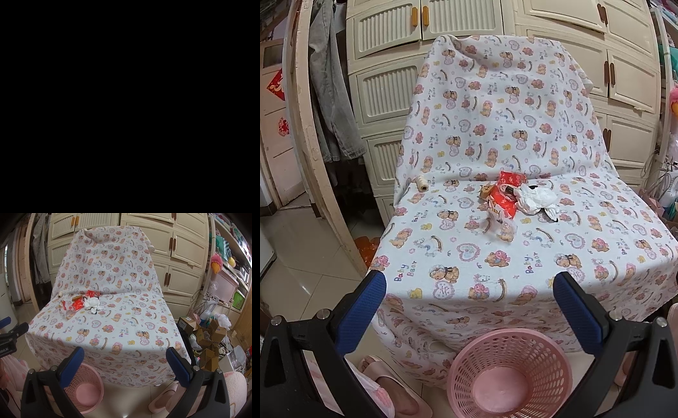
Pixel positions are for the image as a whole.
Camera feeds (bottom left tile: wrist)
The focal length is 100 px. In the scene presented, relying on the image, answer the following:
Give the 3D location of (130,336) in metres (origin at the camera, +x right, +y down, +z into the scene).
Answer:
(0.013, 0.045, 0.255)

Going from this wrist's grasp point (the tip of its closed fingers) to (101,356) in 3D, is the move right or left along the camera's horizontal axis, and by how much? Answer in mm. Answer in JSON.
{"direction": "left", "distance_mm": 67}

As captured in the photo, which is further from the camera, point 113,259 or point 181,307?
point 181,307

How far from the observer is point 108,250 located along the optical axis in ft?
1.367

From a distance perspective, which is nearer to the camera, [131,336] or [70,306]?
[131,336]

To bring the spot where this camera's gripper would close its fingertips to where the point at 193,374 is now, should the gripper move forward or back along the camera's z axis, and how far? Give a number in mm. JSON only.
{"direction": "back", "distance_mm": 73}

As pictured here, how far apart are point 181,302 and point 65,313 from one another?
88.4cm

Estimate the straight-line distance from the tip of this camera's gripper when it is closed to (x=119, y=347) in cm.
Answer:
10.4

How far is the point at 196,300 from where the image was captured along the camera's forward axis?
738 millimetres

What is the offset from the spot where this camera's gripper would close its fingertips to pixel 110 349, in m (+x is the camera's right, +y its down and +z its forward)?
(-0.037, 0.038, 0.099)

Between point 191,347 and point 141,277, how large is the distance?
0.534 metres

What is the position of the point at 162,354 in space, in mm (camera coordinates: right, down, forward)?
(103, 97, 243)

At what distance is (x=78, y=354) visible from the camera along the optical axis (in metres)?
0.090

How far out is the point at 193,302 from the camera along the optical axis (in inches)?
29.62

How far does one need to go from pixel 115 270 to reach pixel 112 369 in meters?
0.444

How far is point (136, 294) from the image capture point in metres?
0.491

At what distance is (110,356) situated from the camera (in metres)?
0.250

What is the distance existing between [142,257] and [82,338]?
1.585 ft

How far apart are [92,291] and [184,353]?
1.461 ft

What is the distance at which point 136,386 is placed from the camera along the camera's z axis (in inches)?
17.44

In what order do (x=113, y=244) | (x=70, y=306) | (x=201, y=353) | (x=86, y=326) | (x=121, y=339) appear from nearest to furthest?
(x=121, y=339)
(x=86, y=326)
(x=70, y=306)
(x=113, y=244)
(x=201, y=353)

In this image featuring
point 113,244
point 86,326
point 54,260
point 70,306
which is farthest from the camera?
point 54,260

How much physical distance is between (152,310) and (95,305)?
8.57 inches

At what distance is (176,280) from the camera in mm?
647

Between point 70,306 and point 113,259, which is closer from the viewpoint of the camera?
point 70,306

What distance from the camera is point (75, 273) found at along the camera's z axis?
1.507 ft

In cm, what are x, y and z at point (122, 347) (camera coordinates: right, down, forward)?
(-0.8, 6.9, 22.7)
